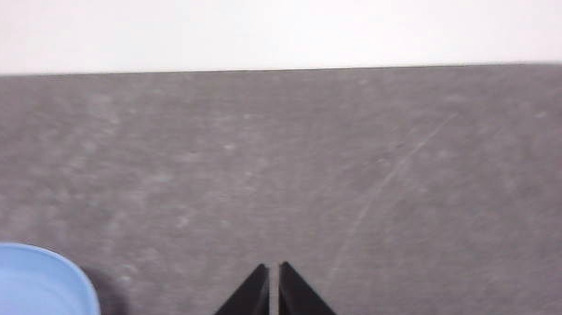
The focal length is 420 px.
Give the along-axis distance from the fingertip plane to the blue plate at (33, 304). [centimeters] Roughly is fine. about 12 cm
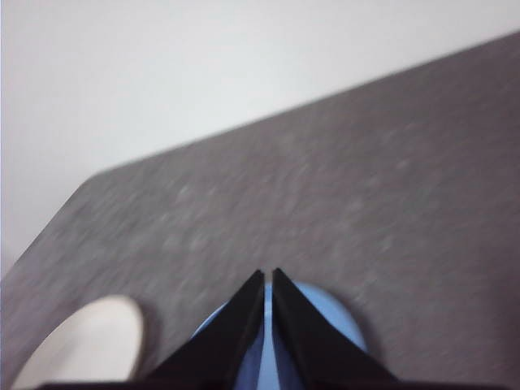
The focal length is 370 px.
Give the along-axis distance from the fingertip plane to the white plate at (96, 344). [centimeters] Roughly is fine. about 27 cm
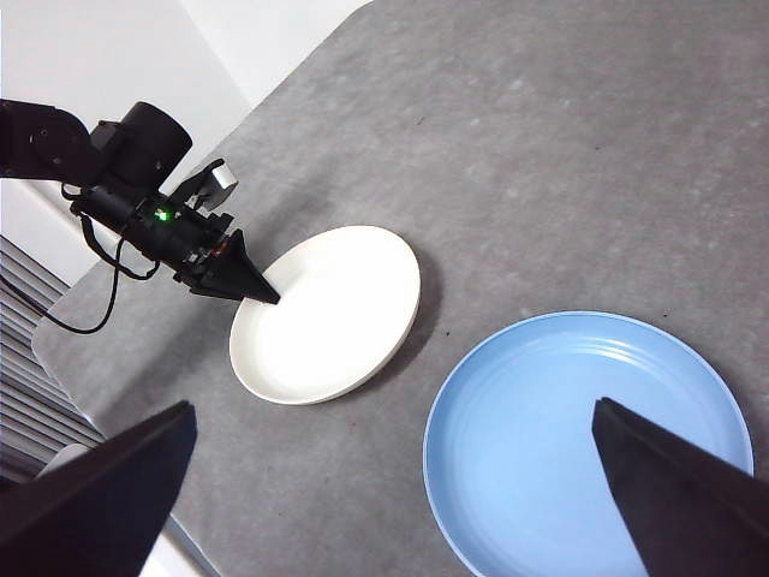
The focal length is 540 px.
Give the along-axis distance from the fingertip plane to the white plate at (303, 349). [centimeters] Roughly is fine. about 34 cm
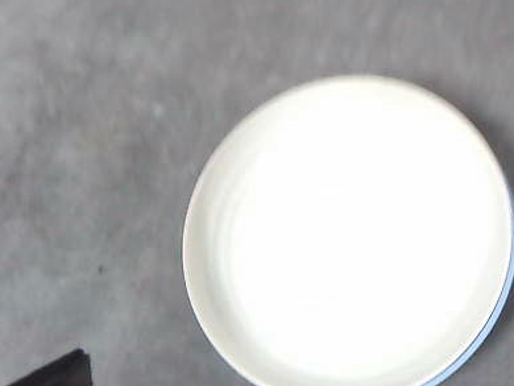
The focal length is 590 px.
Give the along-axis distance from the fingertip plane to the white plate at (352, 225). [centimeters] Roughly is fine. about 25 cm
